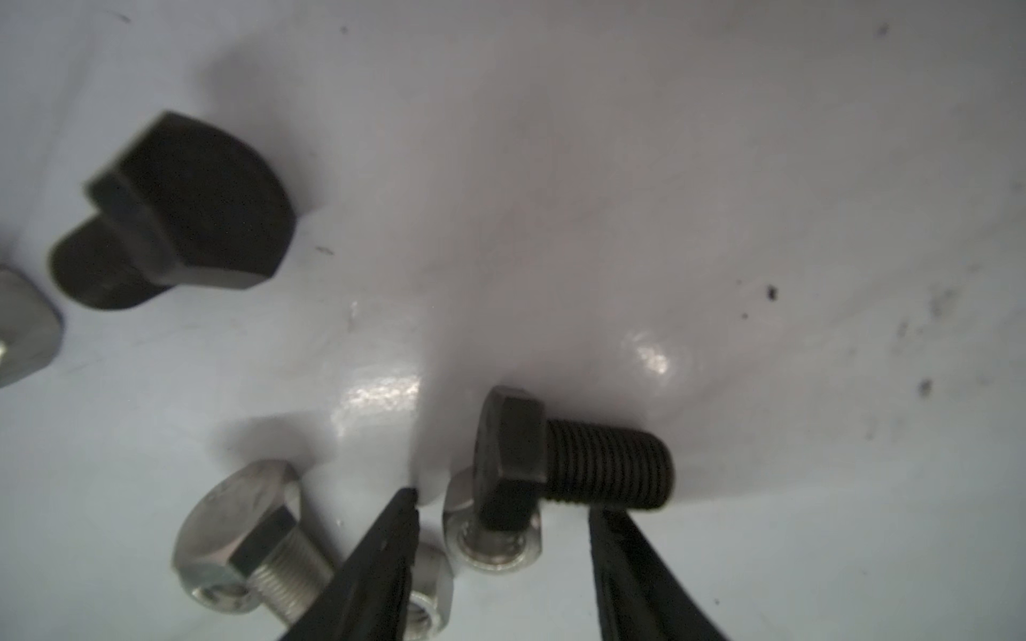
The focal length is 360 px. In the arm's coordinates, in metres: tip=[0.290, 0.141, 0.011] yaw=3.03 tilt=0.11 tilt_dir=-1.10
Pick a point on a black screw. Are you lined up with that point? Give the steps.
Black screw: at (577, 461)
Going straight down, the gripper lands at: (504, 512)
Gap right in the image ≈ 0.015 m
Gap up in the image ≈ 0.032 m
Image right, in the arm's axes = (cos(yaw), sin(yaw)) = (cos(3.03), sin(3.03)) = (-0.994, 0.111)
Image up, in the arm's axes = (-sin(yaw), cos(yaw)) = (-0.111, -0.994)
Move = gap right × image right + gap up × image up = 0.015 × (-0.994, 0.111) + 0.032 × (-0.111, -0.994) = (-0.018, -0.030) m
New position = tip + move = (0.290, 0.141) + (-0.018, -0.030) = (0.272, 0.111) m
Length of the move = √((-0.018)² + (-0.030)²) = 0.035 m
Lined up (within 0.02 m)? 0.035 ≥ 0.02, so no
